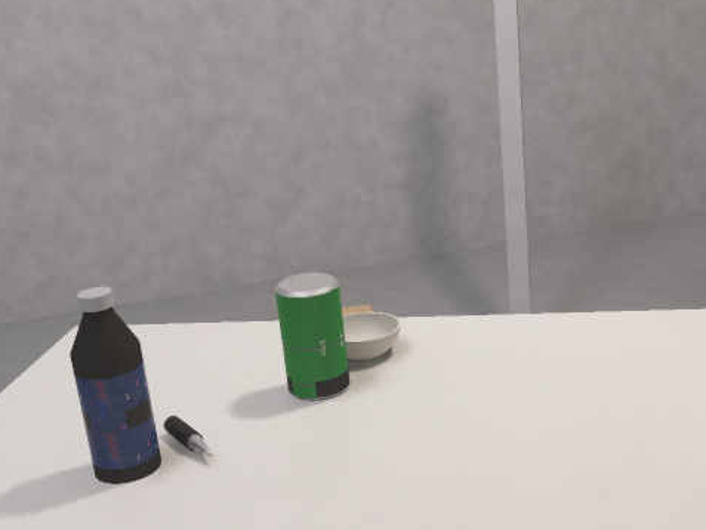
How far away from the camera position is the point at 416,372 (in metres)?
1.167

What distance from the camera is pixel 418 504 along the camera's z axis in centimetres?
90.8

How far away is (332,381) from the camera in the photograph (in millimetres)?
1119

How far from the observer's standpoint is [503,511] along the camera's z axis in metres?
0.881

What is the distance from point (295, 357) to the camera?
111.2cm

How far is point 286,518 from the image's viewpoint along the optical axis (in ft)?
2.985

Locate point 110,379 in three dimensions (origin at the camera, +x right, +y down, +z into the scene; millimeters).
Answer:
(-215, 102, 969)

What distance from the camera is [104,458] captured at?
0.996 metres

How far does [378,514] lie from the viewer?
90.0 cm

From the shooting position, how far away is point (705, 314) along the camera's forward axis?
4.057ft
